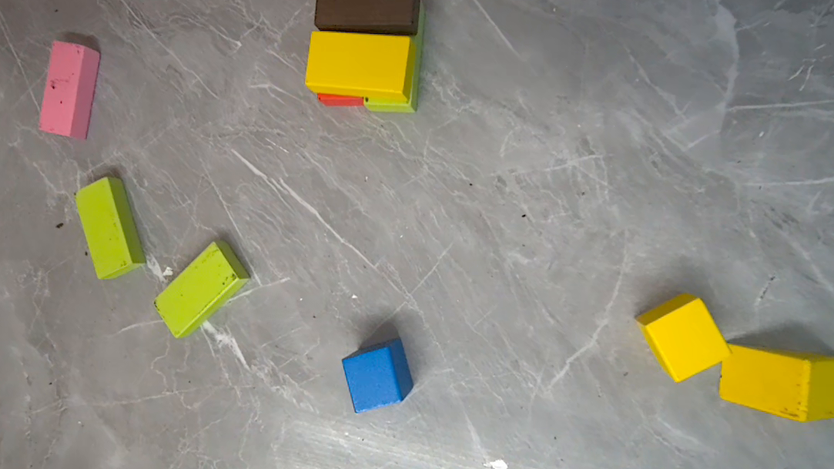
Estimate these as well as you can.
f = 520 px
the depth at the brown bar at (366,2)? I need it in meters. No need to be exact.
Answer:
0.30 meters
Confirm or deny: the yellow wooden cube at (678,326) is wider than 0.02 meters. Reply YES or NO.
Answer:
YES
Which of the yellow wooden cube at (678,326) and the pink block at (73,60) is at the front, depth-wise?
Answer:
the yellow wooden cube
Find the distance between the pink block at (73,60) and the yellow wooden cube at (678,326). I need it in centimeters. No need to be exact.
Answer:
41 centimeters
